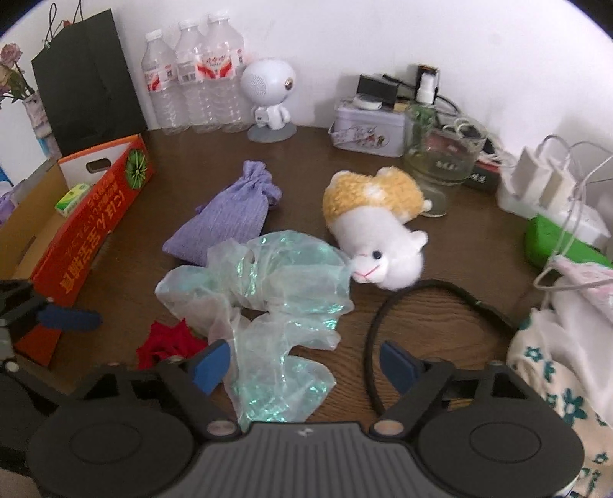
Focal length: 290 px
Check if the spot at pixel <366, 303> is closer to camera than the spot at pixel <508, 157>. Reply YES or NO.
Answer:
YES
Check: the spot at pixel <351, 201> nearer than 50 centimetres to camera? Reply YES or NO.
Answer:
YES
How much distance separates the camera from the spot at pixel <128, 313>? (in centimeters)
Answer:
The spot at pixel <128, 313> sits about 22.9 centimetres away.
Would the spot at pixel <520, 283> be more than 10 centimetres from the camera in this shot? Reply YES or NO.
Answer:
YES
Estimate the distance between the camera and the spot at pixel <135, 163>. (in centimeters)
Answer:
Somewhere near 32.3 centimetres.
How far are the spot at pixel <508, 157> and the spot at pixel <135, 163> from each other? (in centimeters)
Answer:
Approximately 53.8 centimetres.
